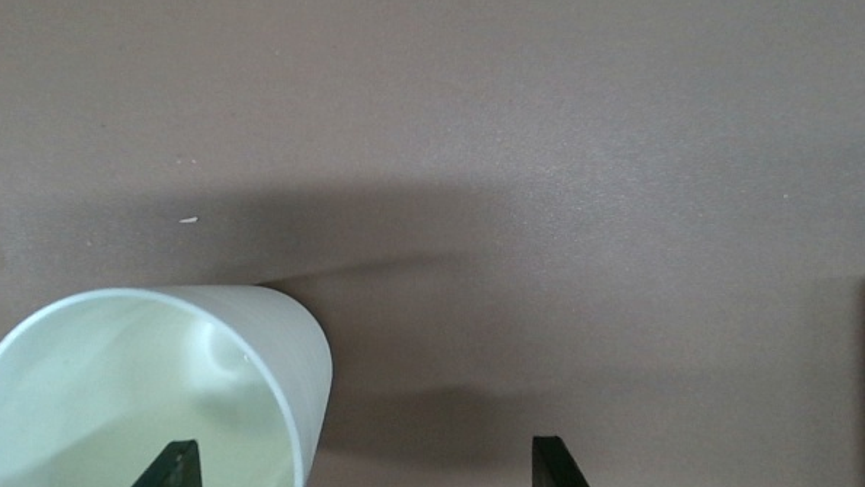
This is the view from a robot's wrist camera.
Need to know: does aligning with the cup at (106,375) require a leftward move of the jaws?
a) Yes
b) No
a
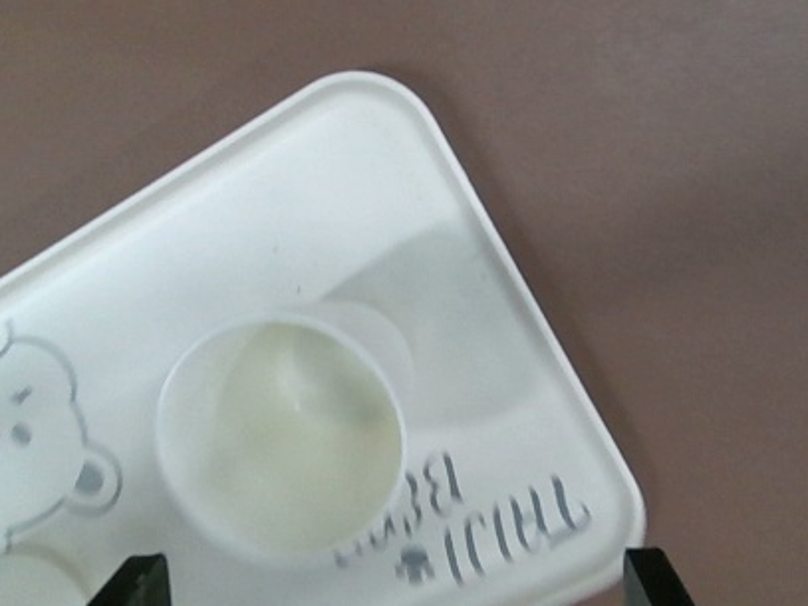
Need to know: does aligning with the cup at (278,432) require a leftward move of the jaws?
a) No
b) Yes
b
